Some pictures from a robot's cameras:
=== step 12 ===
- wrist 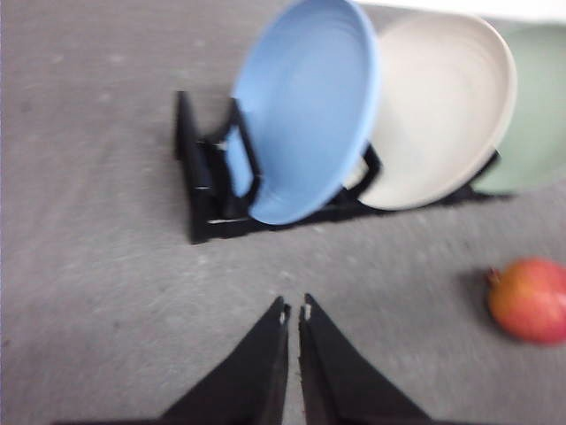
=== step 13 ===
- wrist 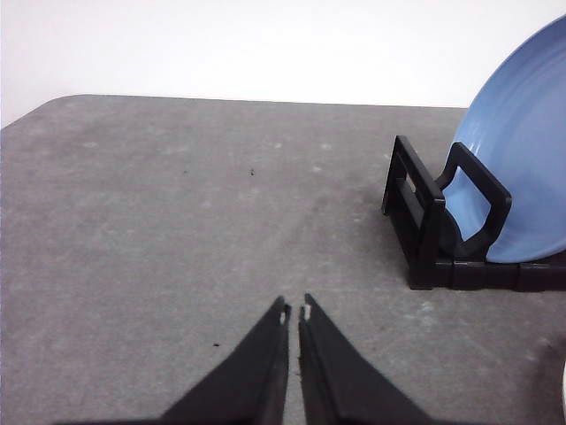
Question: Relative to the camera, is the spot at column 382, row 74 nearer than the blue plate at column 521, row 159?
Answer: Nope

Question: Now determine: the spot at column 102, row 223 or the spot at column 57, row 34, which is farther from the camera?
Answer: The spot at column 57, row 34

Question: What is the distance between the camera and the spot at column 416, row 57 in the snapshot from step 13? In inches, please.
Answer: Around 26.8 inches

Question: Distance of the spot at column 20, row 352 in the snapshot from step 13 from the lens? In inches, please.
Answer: Around 9.7 inches

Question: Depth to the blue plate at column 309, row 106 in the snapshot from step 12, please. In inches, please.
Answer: Around 14.5 inches

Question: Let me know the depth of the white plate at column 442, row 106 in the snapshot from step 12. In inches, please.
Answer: Around 15.9 inches

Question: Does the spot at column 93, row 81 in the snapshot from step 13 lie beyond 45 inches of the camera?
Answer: Nope

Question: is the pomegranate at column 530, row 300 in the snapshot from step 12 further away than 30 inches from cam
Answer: Nope

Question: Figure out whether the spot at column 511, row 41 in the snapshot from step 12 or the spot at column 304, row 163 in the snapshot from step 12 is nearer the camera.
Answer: The spot at column 304, row 163 in the snapshot from step 12

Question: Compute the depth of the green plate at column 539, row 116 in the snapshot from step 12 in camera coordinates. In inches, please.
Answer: Around 18.2 inches

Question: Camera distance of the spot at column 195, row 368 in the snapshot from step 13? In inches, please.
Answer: Around 9.5 inches

